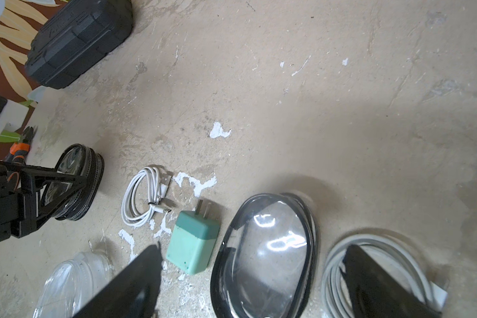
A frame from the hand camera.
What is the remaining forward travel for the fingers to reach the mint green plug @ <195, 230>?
9.0 centimetres
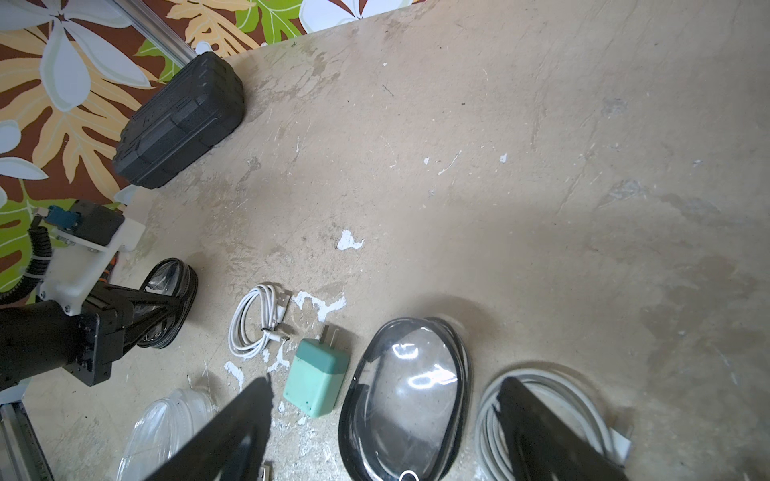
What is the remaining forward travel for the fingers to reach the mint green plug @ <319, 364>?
9.1 centimetres
